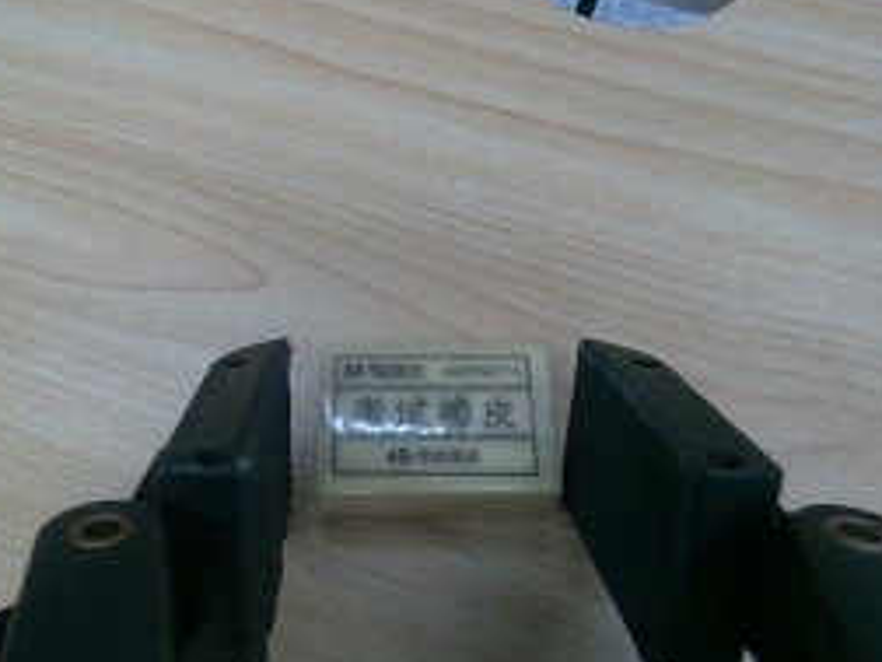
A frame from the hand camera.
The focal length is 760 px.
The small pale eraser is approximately 3.1 cm in width.
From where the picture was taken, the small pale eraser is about 10.3 cm away.
